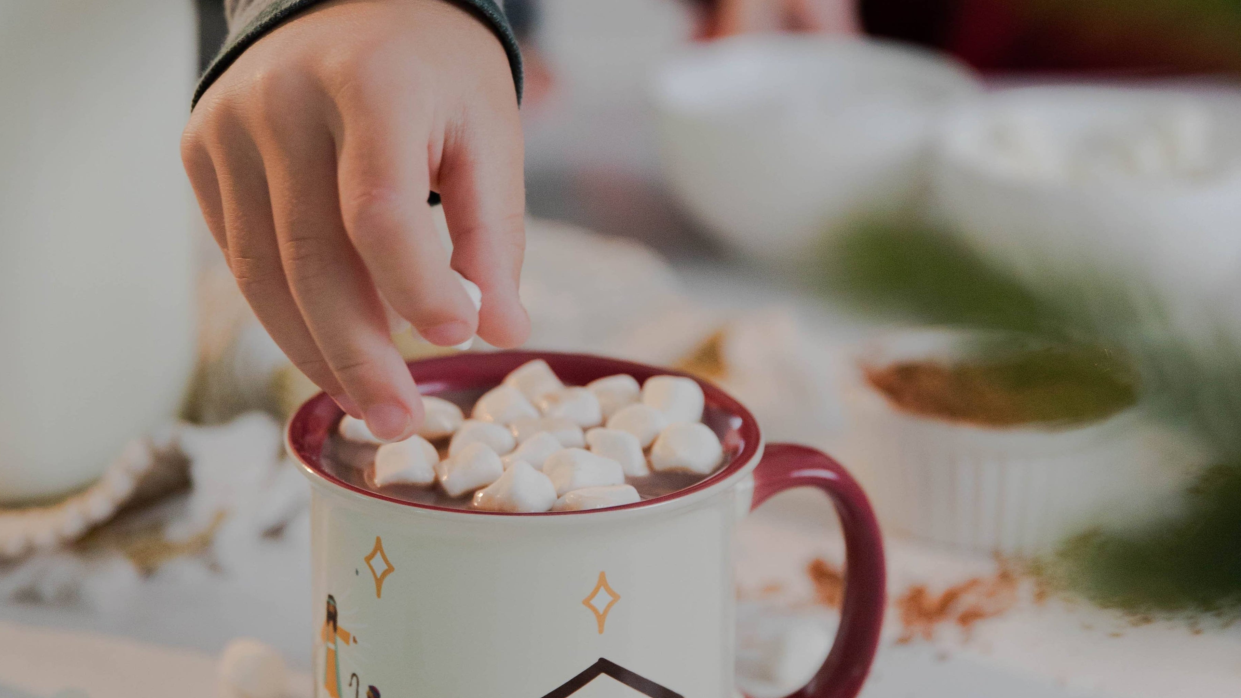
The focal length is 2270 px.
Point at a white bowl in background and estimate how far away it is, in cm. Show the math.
Position in the image: (798, 132)
Edges: (664, 157), (981, 90)
Size in pixels = sqrt((981 - 664)^2 + (157 - 90)^2) = 324 px
Actual size ≈ 11.2 cm
Distance from the camera = focal length * actual size / size in pixels = 2270 * 11.2 / 324 = 78.5 cm
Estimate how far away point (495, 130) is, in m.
0.44
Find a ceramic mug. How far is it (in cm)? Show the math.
Position in the image: (552, 646)
Edges: (317, 697), (884, 579)
Size in pixels = sqrt((884 - 317)^2 + (697 - 579)^2) = 579 px
Actual size ≈ 11.9 cm
Distance from the camera = focal length * actual size / size in pixels = 2270 * 11.9 / 579 = 46.7 cm
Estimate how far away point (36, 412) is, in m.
0.60
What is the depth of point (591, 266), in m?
0.74
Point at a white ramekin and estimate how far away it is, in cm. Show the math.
Position in the image: (985, 464)
Edges: (853, 428), (1122, 501)
Size in pixels = sqrt((1122 - 853)^2 + (501 - 428)^2) = 279 px
Actual size ≈ 7.4 cm
Distance from the camera = focal length * actual size / size in pixels = 2270 * 7.4 / 279 = 60.2 cm
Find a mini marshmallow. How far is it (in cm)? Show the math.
Position in the image: (597, 498)
Edges: (550, 508), (637, 494)
Size in pixels = sqrt((637 - 550)^2 + (508 - 494)^2) = 88 px
Actual size ≈ 1.8 cm
Distance from the camera = focal length * actual size / size in pixels = 2270 * 1.8 / 88 = 46.4 cm
